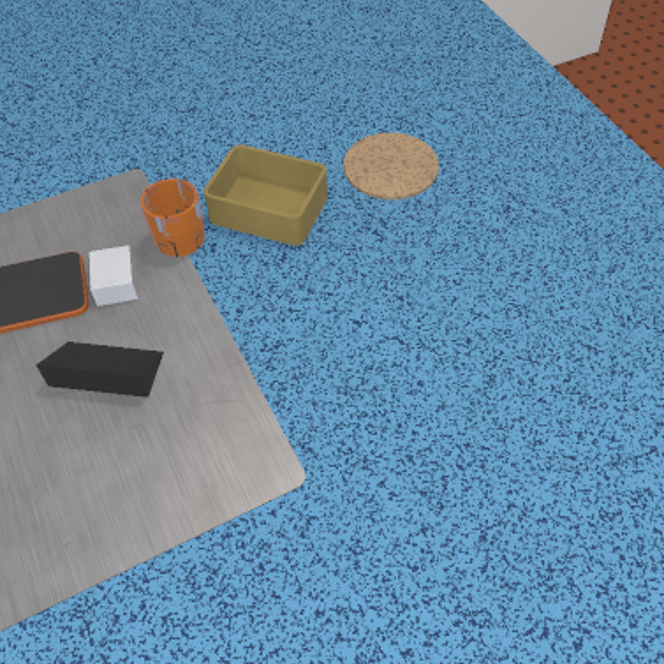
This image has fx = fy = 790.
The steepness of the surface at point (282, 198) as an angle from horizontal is 0°.
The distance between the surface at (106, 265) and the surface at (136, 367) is 122 mm.
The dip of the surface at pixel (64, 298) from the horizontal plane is 0°.
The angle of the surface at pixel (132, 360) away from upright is 55°.
